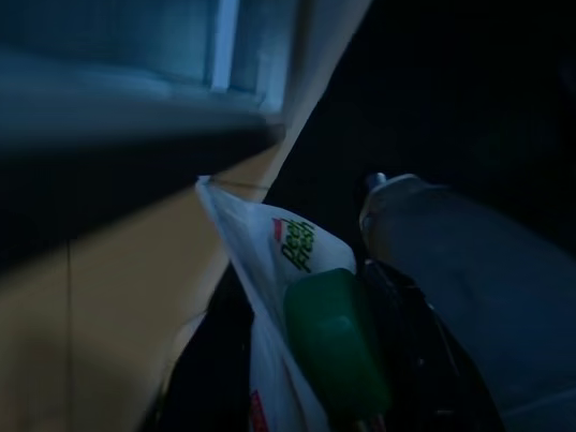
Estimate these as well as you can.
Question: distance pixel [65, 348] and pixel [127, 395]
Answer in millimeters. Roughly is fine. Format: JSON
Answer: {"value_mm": 149}

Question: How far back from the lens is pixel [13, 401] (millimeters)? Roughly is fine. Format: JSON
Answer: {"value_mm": 835}

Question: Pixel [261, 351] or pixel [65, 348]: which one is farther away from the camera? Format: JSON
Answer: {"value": "pixel [65, 348]"}

